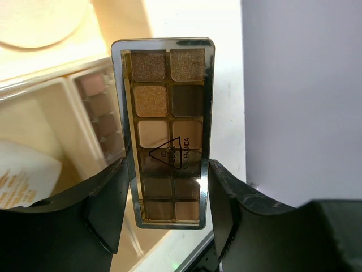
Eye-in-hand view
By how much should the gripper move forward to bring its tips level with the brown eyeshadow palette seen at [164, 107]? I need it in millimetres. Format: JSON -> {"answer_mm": 11}
